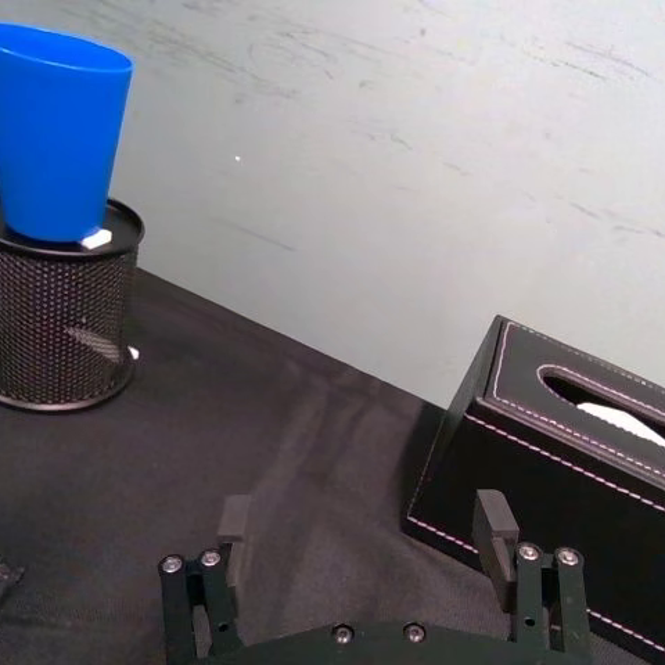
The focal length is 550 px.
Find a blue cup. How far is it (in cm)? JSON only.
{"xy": [51, 86], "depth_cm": 20.9}
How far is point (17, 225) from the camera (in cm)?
25.2
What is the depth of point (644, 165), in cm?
58.0
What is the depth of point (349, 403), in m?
0.385
